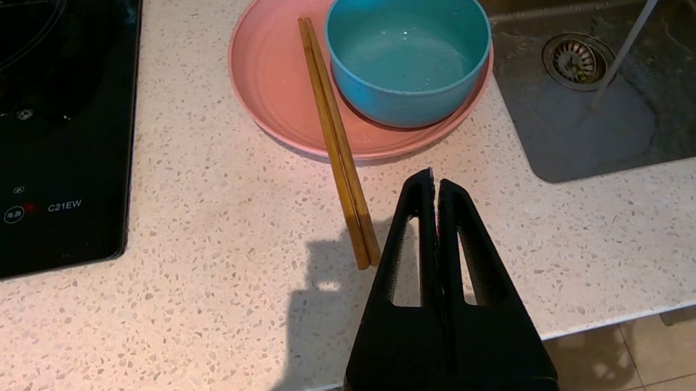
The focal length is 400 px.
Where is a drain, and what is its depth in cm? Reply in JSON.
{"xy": [578, 54], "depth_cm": 60.7}
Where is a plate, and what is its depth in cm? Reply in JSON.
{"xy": [268, 71], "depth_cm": 31.5}
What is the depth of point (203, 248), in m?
0.272
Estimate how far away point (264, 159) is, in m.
0.299
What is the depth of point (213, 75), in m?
0.328
